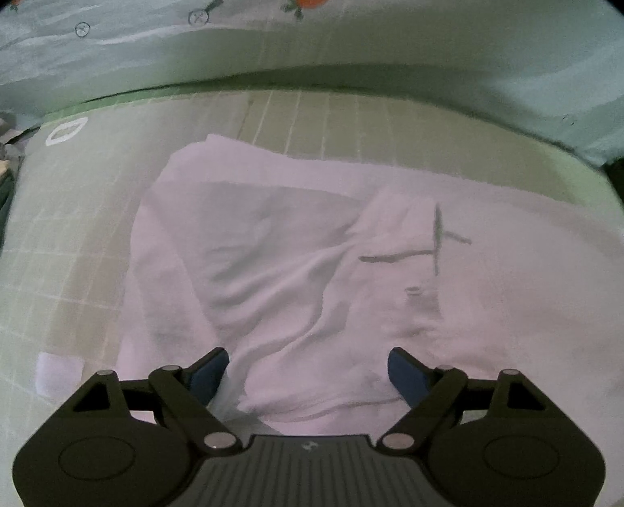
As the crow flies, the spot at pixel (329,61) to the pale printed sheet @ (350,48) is 3cm.
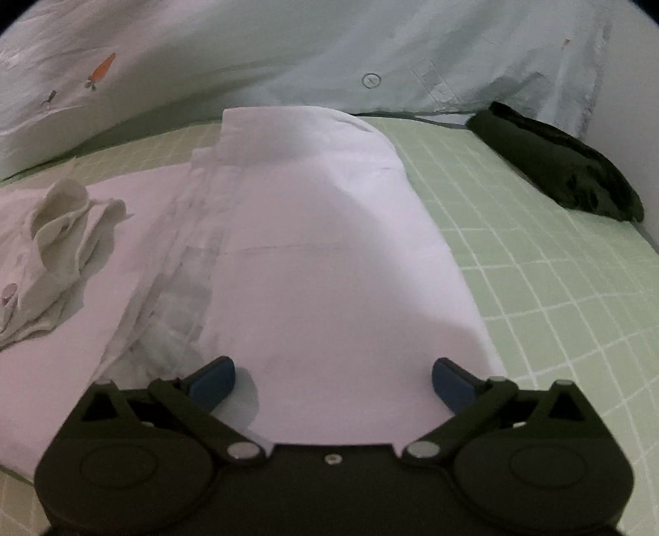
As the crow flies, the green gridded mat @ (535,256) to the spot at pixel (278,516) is 28cm.
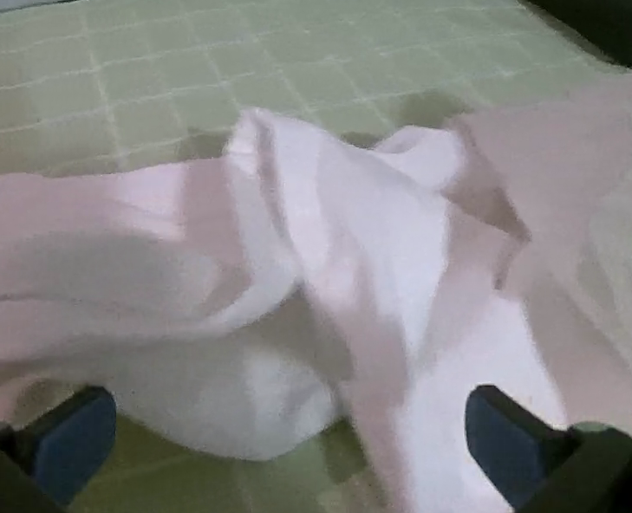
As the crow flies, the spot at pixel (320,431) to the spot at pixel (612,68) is 38cm.
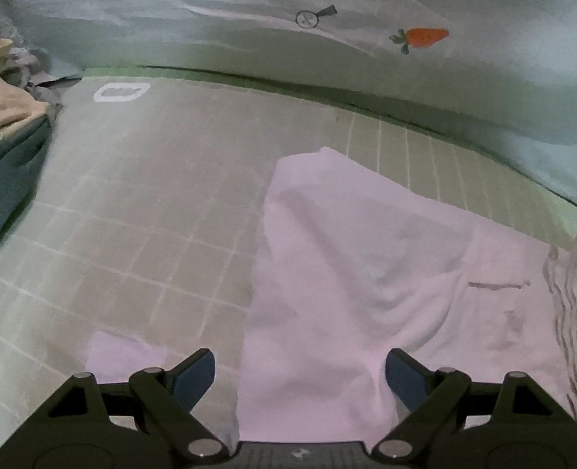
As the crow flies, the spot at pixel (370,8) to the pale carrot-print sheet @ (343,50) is 7cm.
